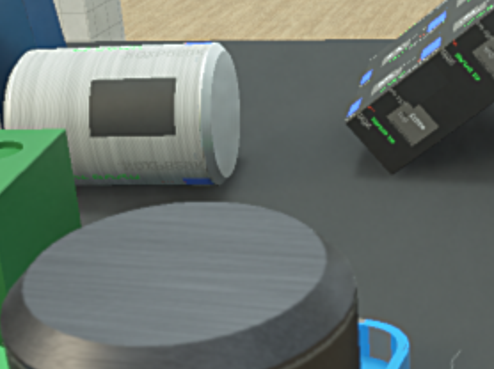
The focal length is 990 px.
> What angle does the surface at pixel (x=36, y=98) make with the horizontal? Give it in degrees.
55 degrees.
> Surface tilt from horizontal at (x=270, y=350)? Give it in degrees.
45 degrees.
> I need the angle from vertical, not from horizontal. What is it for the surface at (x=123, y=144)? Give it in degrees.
4 degrees.
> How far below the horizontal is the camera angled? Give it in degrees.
23 degrees.
